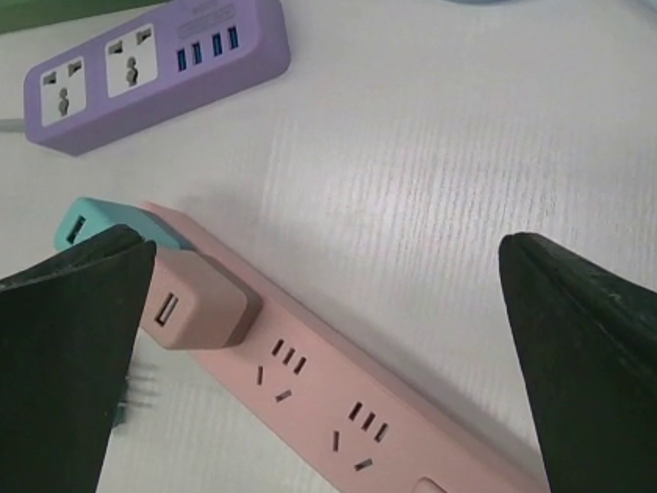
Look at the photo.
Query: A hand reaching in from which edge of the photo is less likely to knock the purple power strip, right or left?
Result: right
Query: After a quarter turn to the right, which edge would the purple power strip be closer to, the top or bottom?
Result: top
